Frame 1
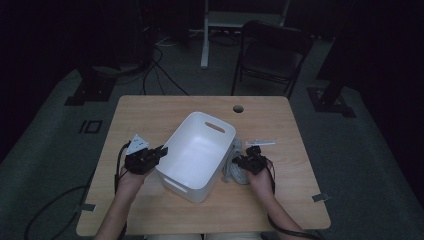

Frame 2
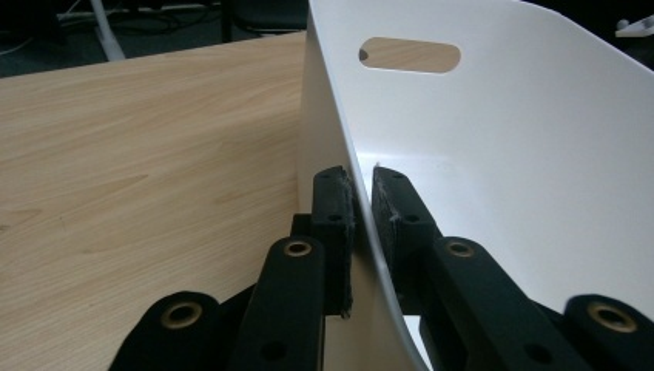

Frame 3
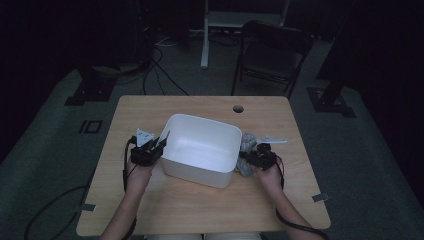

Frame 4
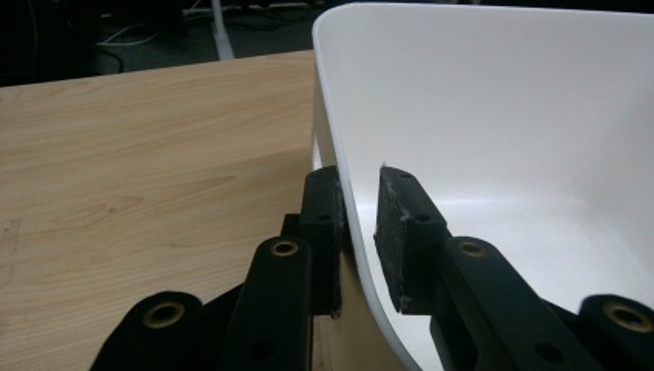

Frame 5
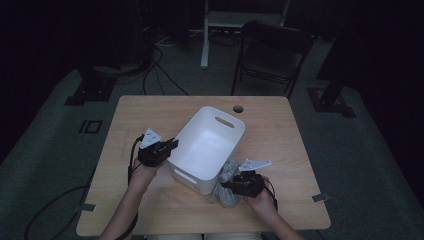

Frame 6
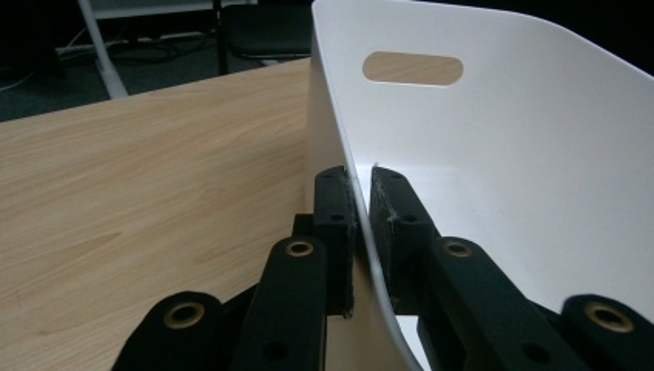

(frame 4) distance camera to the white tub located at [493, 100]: 23.0 cm
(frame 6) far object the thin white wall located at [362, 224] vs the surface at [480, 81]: the surface at [480, 81]
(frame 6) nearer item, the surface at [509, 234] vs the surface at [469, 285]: the surface at [469, 285]
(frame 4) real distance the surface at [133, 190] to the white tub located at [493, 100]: 27.8 cm
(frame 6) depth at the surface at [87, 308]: 20.4 cm
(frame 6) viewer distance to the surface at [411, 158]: 31.1 cm
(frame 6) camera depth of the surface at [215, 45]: 193.8 cm
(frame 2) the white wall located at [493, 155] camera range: 28.5 cm
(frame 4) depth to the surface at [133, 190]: 26.4 cm
